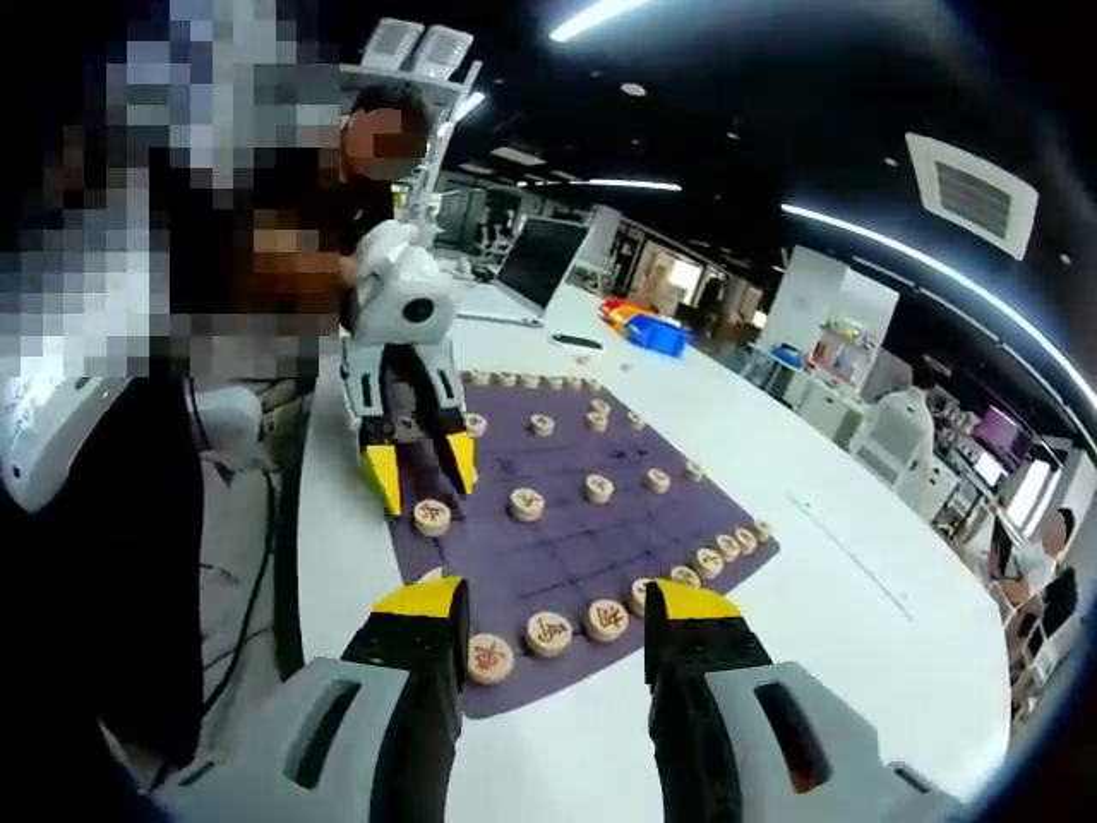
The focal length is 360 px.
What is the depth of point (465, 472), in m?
0.252
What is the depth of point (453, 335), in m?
0.605
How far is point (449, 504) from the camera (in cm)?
26.3
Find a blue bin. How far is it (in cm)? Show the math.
Pixel: (657, 335)
Edges: (626, 324), (685, 344)
Size in pixels = √((685 - 626)² + (344 - 324)²) = 62 px
True size ≈ 18.1 cm
Depth = focal length · true size / size in pixels = 360 · 18.1 / 62 = 105.1 cm
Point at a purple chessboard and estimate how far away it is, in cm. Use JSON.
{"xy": [585, 552], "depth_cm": 26.2}
